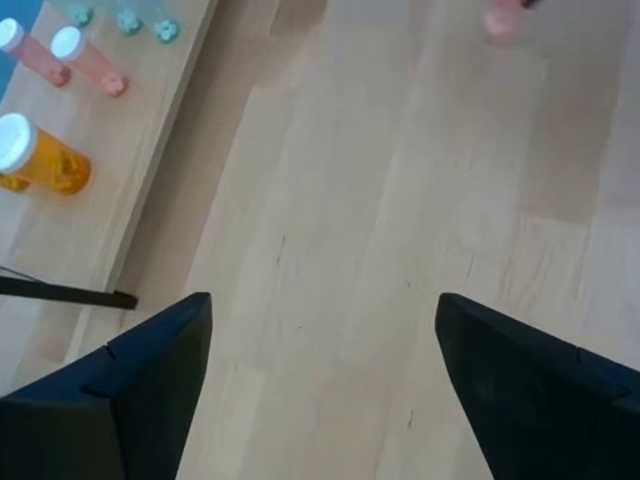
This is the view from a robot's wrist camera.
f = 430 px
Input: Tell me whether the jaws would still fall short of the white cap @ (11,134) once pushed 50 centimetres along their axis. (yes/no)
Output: No.
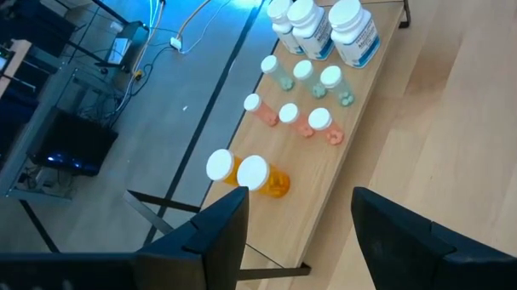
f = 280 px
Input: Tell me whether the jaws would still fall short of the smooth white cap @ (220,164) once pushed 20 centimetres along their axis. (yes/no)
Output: Yes.
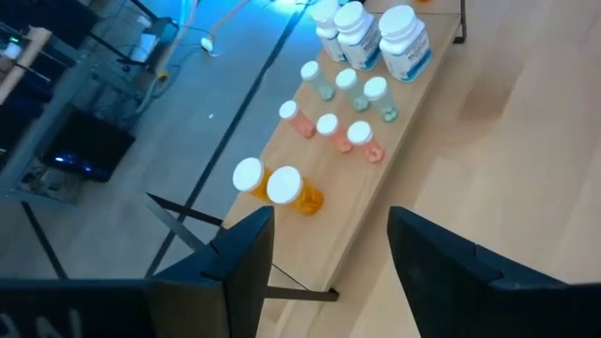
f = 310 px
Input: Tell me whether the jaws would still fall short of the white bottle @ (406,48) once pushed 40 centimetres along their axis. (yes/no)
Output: No.
